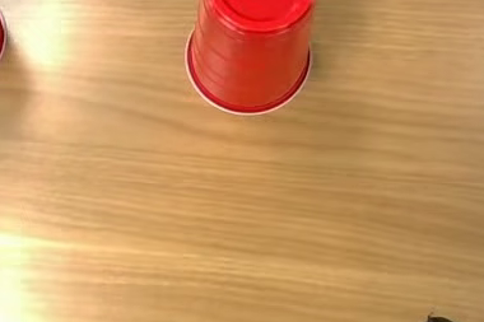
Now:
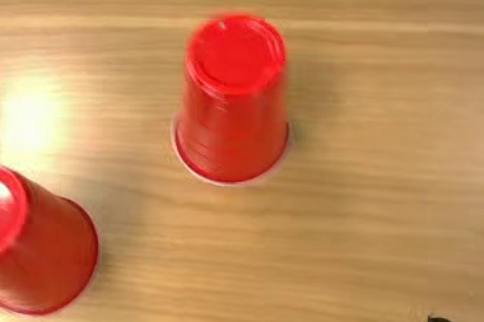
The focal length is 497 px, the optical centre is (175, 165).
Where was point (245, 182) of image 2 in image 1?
[260, 112]
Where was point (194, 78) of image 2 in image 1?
[212, 7]
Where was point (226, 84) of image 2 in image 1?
[247, 18]
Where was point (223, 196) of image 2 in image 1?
[237, 126]
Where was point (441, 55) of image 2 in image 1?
out of view
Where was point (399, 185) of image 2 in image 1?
[420, 119]
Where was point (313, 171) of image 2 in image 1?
[332, 101]
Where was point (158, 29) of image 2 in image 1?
out of view
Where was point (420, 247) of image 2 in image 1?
[434, 185]
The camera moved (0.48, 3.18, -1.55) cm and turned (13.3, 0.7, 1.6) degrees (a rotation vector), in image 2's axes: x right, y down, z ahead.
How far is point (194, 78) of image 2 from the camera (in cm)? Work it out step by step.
In image 1: (212, 7)
Lens distortion: small
Corrected for the turn = (212, 7) rotated by (-13.3, -0.7, -1.6) degrees = (202, 127)
Parallax in y = 127 - 78 = 49 px
Pixels from centre = 127 - 165 = -38 px
Depth = (focal length * move down - pixels from centre * move ahead) / parallax = (497 * 3.18 - (-38) * (-1.55)) / 49 = (1580.46 - 58.9) / 49 = 1521.56 / 49 = 31.1 cm
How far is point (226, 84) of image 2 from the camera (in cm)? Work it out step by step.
In image 1: (247, 18)
Lens distortion: small
Corrected for the turn = (247, 18) rotated by (-13.3, -0.7, -1.6) degrees = (236, 136)
Parallax in y = 136 - 84 = 52 px
Pixels from centre = 136 - 165 = -29 px
Depth = (focal length * move down - pixels from centre * move ahead) / parallax = (497 * 3.18 - (-29) * (-1.55)) / 52 = (1580.46 - 44.95) / 52 = 1535.51 / 52 = 29.5 cm
